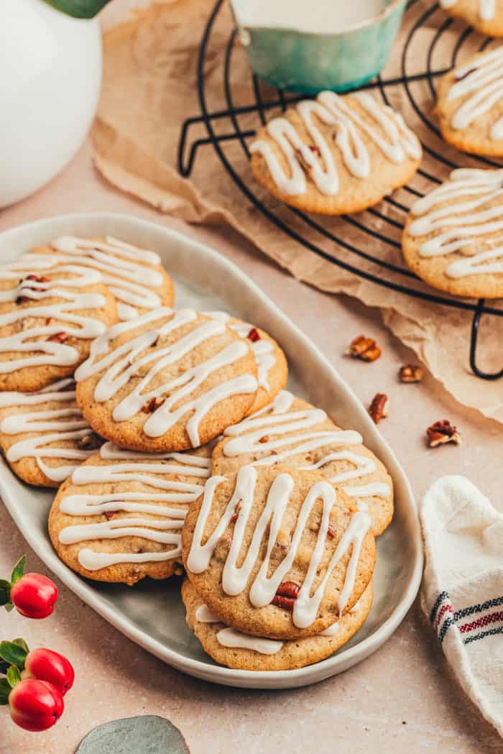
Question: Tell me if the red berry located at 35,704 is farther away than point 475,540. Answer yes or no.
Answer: no

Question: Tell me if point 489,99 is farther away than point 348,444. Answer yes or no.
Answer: yes

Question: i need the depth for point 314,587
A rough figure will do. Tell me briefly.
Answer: Roughly 414 millimeters from the viewpoint.

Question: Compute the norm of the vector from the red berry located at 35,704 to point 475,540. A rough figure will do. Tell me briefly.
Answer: 162 millimeters or so.

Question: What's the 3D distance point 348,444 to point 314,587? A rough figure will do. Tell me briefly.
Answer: ~68 millimeters

